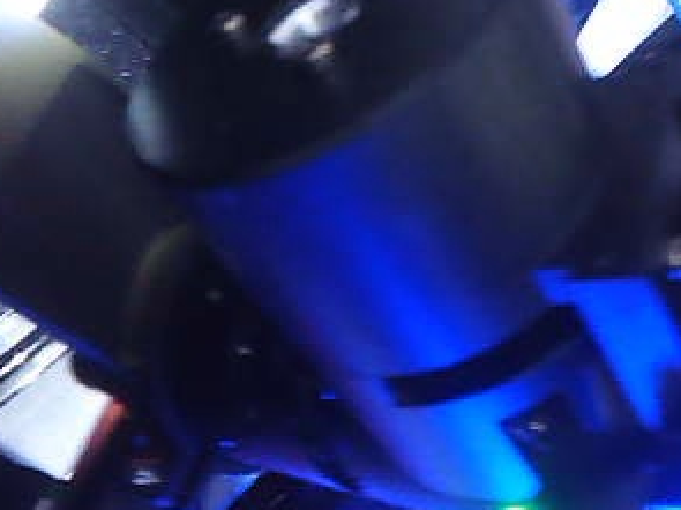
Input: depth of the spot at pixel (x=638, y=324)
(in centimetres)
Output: About 14.5 centimetres from the camera.
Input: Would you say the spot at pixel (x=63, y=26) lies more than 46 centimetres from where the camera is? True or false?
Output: false
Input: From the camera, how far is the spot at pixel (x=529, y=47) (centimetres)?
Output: 13.6 centimetres from the camera.
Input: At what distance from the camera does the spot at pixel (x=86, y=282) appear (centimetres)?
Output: The camera is 22.1 centimetres from the spot at pixel (x=86, y=282).
